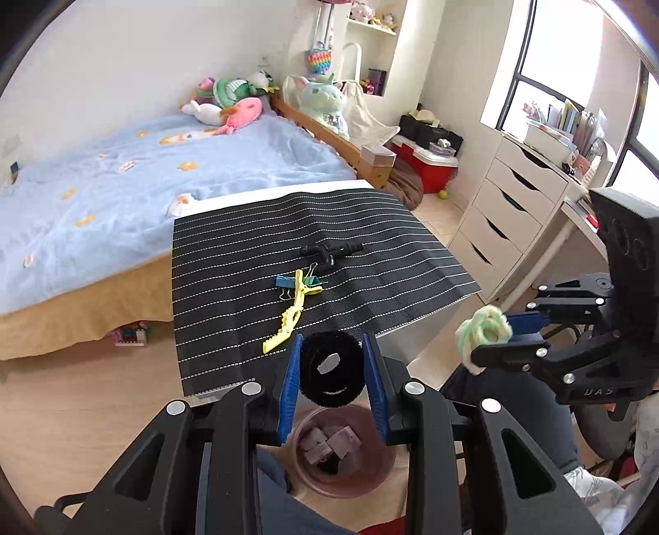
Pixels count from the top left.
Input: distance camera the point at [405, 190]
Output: Roughly 1.417 metres
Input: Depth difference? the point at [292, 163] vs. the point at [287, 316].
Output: Roughly 0.432 metres
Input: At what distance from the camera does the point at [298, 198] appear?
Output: Roughly 0.430 metres
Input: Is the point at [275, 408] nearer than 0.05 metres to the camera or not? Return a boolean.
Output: False
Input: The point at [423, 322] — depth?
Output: Roughly 0.322 metres
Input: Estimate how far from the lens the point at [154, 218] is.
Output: Roughly 0.453 metres
